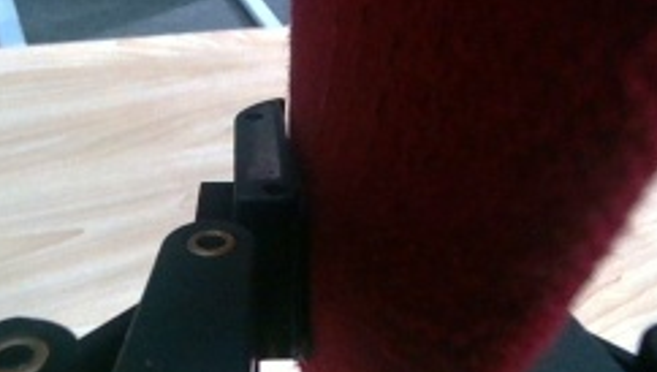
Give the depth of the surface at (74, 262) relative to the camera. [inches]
Approximately 12.4 in
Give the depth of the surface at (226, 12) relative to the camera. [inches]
Approximately 66.0 in
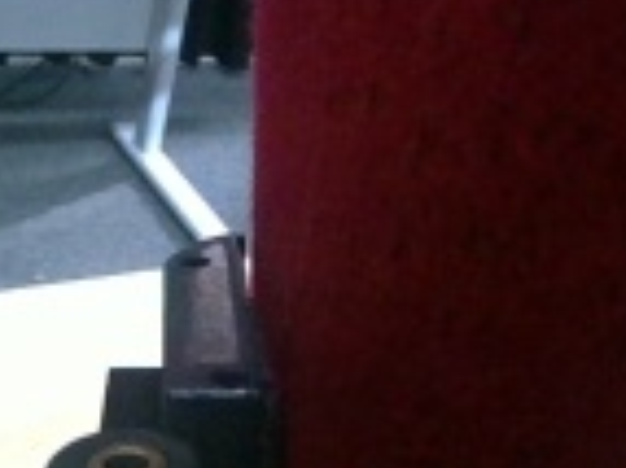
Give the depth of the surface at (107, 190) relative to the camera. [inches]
Approximately 71.2 in
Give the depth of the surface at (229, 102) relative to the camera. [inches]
Approximately 90.4 in
